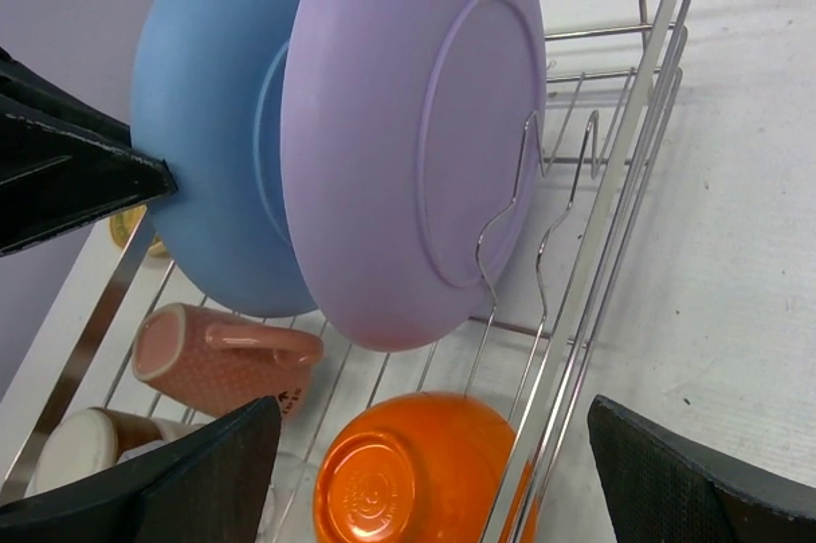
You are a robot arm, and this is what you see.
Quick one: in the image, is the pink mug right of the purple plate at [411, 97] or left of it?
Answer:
left
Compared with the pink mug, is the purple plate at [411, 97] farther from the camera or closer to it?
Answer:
closer
